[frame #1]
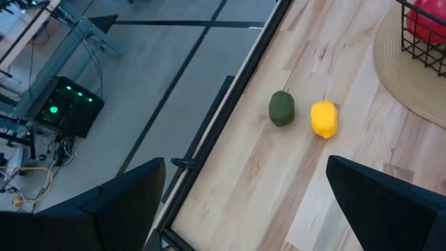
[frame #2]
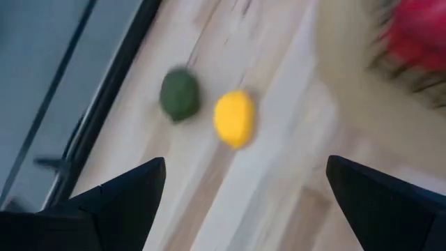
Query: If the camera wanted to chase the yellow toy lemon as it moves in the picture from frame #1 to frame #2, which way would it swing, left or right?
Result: left
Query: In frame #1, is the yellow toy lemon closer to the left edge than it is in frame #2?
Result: no
